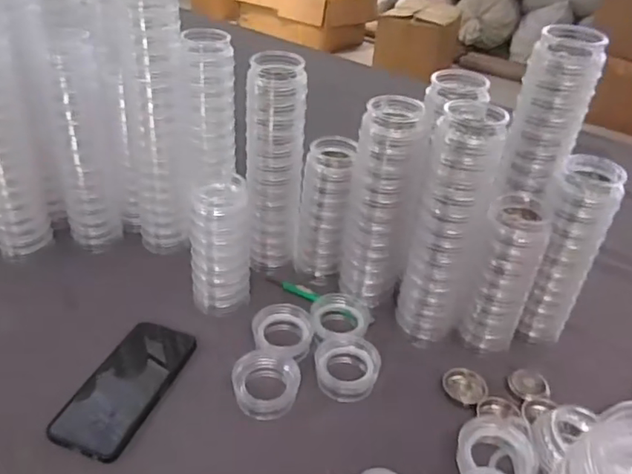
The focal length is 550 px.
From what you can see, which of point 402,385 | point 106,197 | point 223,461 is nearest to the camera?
point 223,461

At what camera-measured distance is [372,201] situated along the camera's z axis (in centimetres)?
61.9

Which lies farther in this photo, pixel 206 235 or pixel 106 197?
pixel 106 197

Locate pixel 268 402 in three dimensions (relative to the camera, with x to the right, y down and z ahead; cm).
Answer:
(-4.9, 16.8, 55.9)

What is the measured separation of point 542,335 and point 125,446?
485mm

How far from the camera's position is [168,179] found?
2.337 ft

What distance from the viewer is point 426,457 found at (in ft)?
1.830

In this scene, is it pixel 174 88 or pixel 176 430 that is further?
pixel 174 88

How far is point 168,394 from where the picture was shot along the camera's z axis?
0.571m

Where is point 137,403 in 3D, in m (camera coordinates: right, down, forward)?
(-0.180, 0.168, 0.549)

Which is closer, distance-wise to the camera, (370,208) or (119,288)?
(370,208)

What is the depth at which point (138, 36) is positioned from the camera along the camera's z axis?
60.4cm

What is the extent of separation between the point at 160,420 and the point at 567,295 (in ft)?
1.540

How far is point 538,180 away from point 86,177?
0.551m

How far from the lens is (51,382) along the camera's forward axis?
569mm

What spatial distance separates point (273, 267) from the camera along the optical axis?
0.745 metres

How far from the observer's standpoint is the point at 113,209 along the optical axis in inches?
29.52

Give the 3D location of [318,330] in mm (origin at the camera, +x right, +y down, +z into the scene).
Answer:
(2, 108, 635)

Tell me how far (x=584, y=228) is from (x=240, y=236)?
1.224 ft

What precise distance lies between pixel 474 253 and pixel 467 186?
82 mm

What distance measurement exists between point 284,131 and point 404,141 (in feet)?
0.489

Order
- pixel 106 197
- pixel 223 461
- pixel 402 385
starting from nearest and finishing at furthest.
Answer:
pixel 223 461 → pixel 402 385 → pixel 106 197

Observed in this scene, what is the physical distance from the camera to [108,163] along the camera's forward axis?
0.718 m
